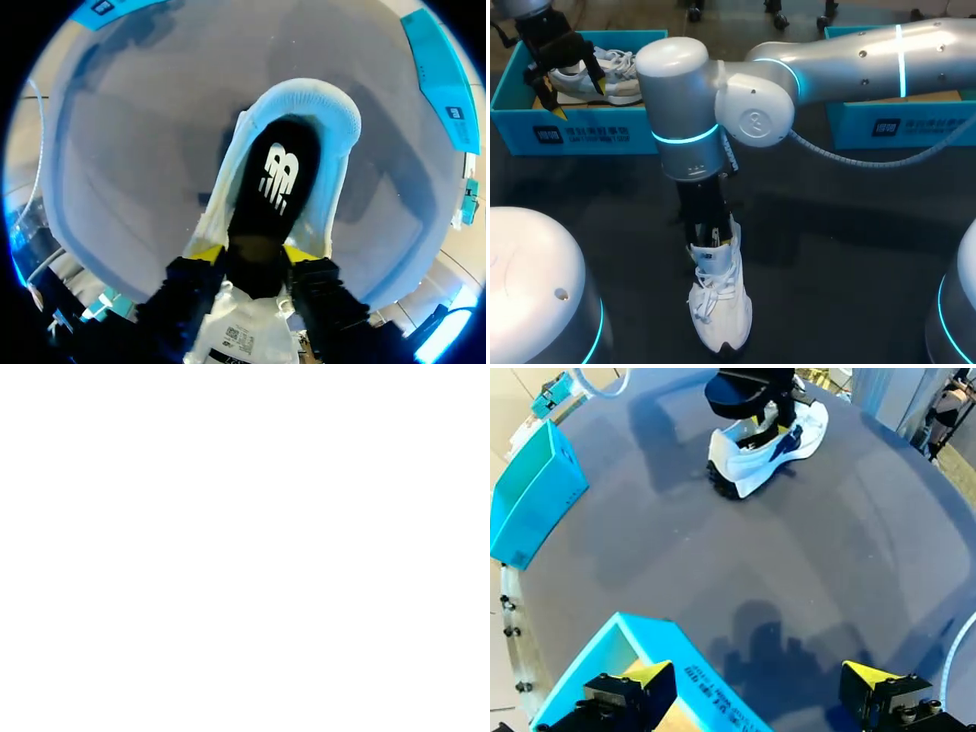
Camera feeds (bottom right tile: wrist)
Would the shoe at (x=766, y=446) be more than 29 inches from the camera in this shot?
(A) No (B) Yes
(A)
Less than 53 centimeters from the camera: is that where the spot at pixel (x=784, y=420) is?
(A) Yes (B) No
(A)
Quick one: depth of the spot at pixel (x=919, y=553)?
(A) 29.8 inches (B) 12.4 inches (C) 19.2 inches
(B)
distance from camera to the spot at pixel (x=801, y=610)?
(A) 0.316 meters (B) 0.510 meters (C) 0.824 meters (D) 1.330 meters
(A)
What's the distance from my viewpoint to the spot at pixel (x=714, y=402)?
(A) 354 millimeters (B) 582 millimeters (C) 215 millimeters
(C)
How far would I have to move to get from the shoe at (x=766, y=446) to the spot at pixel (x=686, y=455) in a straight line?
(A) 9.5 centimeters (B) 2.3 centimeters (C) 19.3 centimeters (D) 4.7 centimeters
(C)
